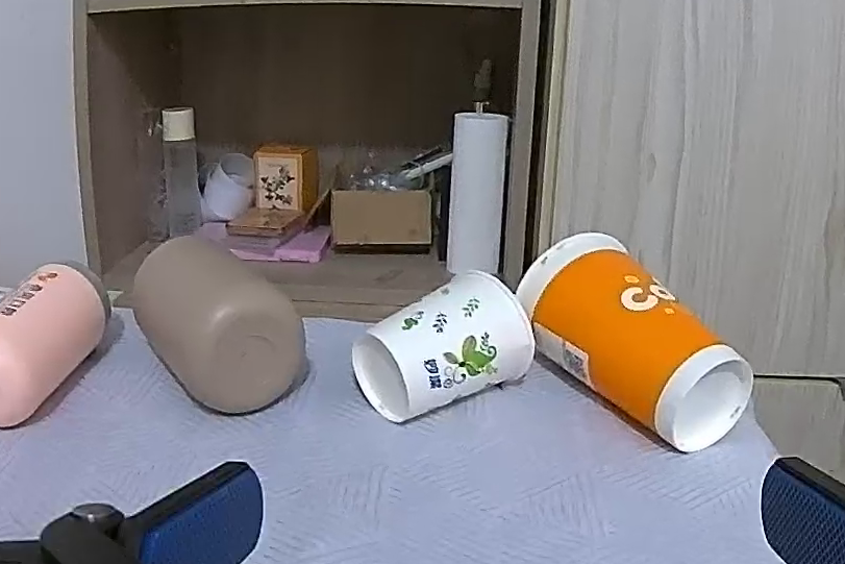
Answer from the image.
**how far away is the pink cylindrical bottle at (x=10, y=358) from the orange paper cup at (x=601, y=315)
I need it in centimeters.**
about 32.8 cm

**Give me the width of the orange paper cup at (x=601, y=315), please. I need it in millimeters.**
about 68 mm

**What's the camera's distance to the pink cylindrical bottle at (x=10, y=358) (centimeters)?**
about 35.1 cm

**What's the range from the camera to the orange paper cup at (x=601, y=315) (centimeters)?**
about 43.7 cm

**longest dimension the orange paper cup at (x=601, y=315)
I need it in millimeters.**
about 154 mm

